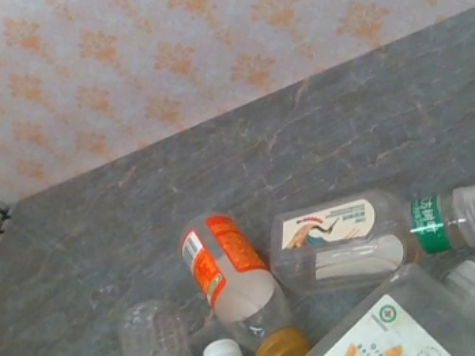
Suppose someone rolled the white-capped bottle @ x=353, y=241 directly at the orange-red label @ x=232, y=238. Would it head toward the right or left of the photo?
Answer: Left.
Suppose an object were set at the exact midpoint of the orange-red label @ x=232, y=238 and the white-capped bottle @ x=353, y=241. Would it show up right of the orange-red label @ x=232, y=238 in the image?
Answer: Yes.
